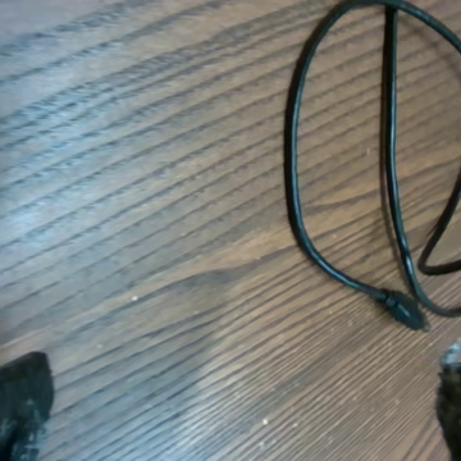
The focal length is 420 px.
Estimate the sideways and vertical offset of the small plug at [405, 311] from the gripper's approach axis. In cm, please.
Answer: Right 8.7 centimeters, then down 7.1 centimeters.
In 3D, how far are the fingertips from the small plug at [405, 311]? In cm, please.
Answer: 16.3 centimeters.
